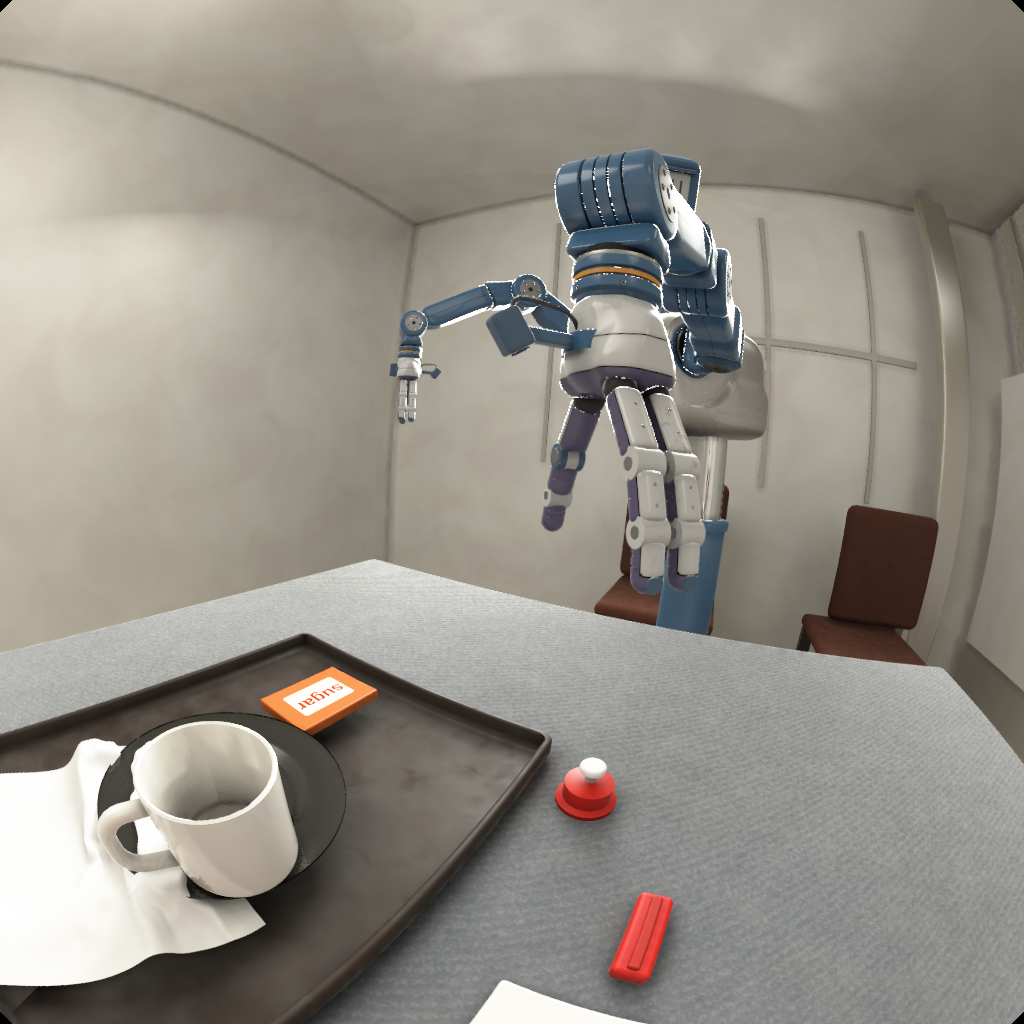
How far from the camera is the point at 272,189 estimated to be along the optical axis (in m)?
1.619

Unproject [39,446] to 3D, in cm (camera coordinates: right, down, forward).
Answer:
(-185.5, -25.7, 93.9)

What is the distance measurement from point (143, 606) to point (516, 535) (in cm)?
208.2

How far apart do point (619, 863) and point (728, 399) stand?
91.5 cm

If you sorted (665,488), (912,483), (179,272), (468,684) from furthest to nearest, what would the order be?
1. (912,483)
2. (179,272)
3. (468,684)
4. (665,488)

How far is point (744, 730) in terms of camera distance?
15.39 inches

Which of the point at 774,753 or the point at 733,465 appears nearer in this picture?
the point at 774,753

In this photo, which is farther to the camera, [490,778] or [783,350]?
[783,350]

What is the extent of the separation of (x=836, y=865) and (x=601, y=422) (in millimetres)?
2225

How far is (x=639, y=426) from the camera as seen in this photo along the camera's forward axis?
0.206 m

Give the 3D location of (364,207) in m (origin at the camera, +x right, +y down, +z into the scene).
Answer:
(-0.966, -1.995, 2.221)

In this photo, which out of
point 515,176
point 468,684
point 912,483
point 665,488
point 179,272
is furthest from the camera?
point 515,176

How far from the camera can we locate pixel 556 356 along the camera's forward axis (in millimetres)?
2335

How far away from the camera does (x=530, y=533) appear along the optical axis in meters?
2.521

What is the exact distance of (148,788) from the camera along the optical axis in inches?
5.48

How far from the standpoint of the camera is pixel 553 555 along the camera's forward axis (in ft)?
8.098

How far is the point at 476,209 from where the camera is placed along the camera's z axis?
2.445 m

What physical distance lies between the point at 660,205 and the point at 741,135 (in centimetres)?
217.6

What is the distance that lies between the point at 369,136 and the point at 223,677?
2504 mm

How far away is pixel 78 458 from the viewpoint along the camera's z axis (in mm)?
1116

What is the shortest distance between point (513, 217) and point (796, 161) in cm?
176.3

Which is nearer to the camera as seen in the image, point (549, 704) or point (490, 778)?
point (490, 778)

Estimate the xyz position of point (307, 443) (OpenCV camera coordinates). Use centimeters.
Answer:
(-118.0, -39.5, 227.7)
